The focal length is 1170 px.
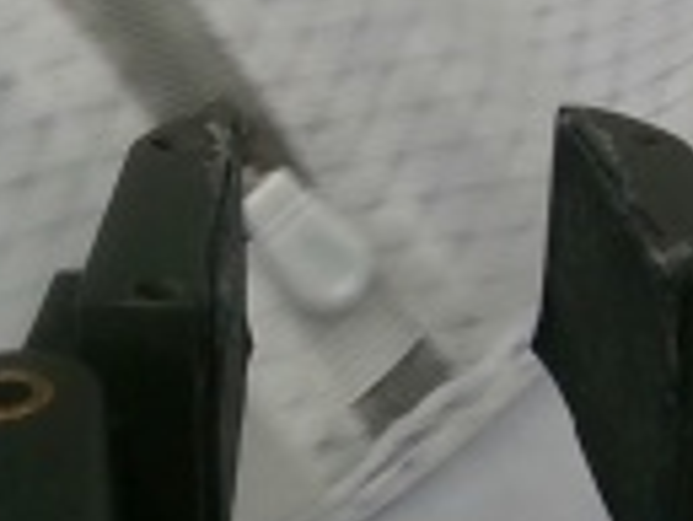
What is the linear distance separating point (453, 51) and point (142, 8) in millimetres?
47

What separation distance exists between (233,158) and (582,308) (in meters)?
0.030

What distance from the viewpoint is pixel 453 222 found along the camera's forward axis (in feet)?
0.519

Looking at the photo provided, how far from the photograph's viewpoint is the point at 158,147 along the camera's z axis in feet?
0.315

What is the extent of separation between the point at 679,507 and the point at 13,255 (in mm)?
120

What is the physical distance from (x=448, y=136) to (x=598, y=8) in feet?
0.109

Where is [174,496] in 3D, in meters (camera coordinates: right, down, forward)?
(-0.011, 0.015, 0.076)

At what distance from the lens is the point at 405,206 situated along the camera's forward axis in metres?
0.159

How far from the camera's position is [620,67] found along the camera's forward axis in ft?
0.562

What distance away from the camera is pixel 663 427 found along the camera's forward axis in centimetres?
7.7

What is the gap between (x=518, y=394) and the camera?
15.4 cm

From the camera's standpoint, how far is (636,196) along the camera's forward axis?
0.278 feet

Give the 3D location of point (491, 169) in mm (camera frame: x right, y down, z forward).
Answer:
(20, -13, 164)

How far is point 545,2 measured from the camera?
179mm

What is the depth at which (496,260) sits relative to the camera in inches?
6.14

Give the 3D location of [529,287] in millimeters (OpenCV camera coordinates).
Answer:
(24, 3, 154)

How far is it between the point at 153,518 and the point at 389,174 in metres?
0.092
